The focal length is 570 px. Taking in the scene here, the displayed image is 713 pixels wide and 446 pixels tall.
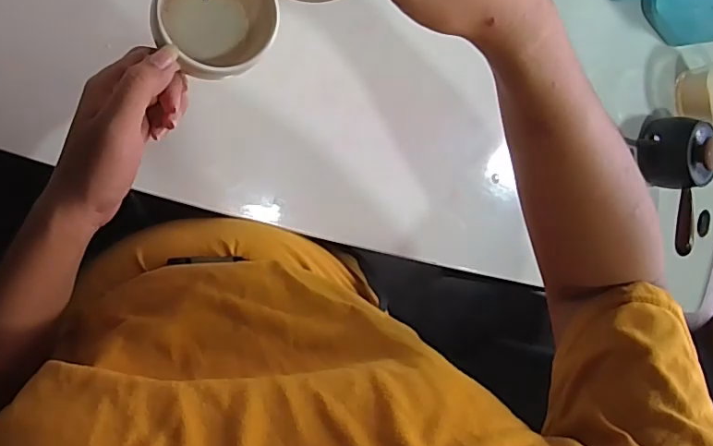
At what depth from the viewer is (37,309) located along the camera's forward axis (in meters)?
0.317

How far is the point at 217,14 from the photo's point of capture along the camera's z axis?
0.360 meters

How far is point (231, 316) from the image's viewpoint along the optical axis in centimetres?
33.8

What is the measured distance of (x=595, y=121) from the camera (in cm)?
29.2

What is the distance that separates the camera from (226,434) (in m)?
0.235

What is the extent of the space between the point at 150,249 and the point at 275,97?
16.5 centimetres

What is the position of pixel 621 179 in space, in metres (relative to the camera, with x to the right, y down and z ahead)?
(0.159, -0.017, 0.309)

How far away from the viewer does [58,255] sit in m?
0.311

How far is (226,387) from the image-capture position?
0.260 meters

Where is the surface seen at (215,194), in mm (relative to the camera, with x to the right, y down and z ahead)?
(-120, -24, 474)

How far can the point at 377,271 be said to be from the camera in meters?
1.673

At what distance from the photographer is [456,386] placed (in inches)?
11.03

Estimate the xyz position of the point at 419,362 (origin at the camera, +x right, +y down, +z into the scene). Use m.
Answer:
(0.037, 0.075, 0.300)
